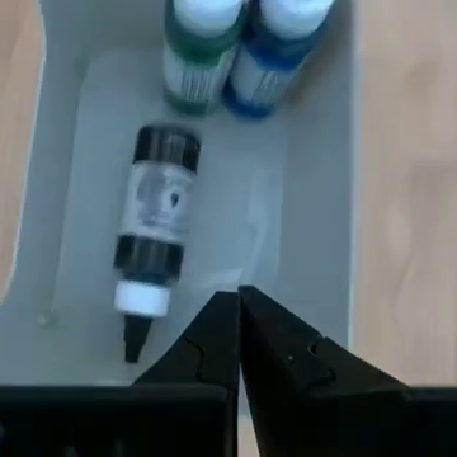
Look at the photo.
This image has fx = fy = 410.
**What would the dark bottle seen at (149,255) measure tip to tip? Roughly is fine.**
5 inches.

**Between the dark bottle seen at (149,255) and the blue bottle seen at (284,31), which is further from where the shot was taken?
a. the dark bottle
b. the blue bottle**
a

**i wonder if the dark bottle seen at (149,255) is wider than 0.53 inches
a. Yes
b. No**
a

